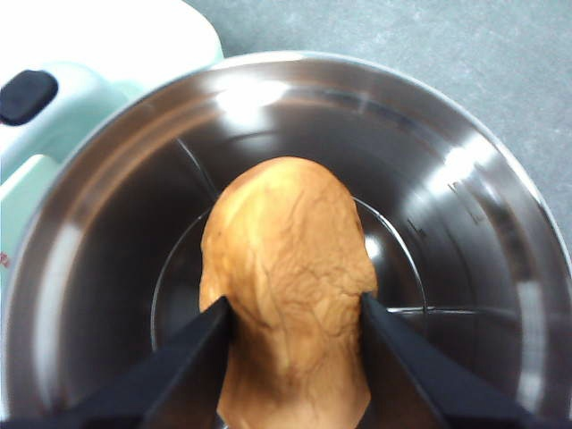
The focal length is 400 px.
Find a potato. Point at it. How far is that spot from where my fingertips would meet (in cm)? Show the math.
Where the fingertips would meet: at (296, 309), depth ≈ 12.3 cm
Potato: at (284, 254), depth ≈ 10.5 cm
Ahead = object depth − fingertip depth = 10.5 − 12.3 = -1.8 cm
Right of the fingertips ≈ -0.3 cm
Down from the fingertips ≈ -1.9 cm
Distance = √(ahead² + right² + down²) = √((-1.8)² + (-0.3)² + (-1.9)²) = 2.6 cm
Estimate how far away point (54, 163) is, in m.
0.165
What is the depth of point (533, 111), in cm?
29.2
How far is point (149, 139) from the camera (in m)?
0.130
